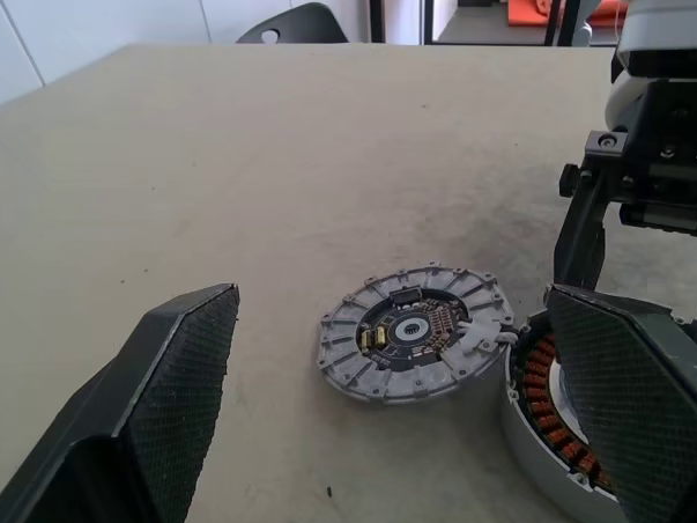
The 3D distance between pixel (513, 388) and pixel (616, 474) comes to 9.5 centimetres.
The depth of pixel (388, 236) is 29.6 centimetres.
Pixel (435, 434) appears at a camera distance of 18.3 centimetres.
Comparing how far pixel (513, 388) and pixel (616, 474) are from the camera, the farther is pixel (513, 388).
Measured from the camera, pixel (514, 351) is 17.6 centimetres away.
